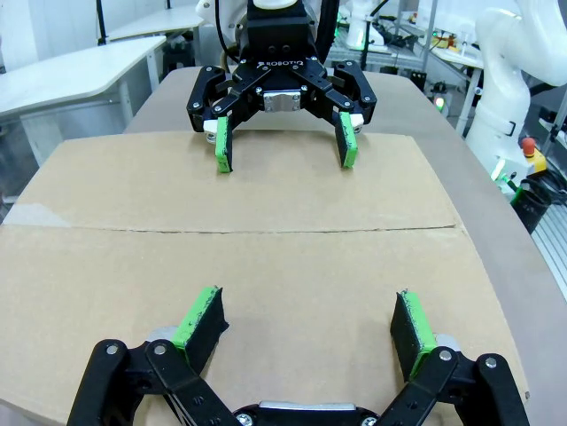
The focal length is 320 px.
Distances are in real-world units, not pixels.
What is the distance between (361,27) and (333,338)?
161.3 cm

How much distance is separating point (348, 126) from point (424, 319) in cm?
16.1

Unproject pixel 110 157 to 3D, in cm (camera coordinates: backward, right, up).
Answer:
(-24.7, -15.0, 5.2)

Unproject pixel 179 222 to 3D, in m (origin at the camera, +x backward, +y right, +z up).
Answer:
(-0.196, -0.066, -0.003)

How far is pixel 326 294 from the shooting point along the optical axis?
153 mm

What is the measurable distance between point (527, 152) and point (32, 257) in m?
0.917

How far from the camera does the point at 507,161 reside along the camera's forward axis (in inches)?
22.03

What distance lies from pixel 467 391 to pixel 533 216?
23.38 inches

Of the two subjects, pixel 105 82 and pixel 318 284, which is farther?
pixel 105 82

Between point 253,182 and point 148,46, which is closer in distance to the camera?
point 253,182

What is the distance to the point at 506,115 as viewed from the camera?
0.508 metres

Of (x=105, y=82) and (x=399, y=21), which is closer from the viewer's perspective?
(x=105, y=82)

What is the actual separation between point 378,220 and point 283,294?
0.085 meters

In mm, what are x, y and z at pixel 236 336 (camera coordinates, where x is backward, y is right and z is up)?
(-135, -21, -53)

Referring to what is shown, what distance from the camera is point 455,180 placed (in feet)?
1.365

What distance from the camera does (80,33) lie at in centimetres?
140.4

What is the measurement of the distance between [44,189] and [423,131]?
54.5 cm

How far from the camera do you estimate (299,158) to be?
0.812ft

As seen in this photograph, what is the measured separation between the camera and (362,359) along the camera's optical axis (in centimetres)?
12.7

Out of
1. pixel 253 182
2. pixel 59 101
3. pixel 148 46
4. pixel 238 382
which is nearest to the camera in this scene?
pixel 238 382

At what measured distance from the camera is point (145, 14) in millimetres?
2033

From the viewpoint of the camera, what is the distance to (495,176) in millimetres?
570

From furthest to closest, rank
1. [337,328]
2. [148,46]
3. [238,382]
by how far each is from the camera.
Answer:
[148,46] → [337,328] → [238,382]
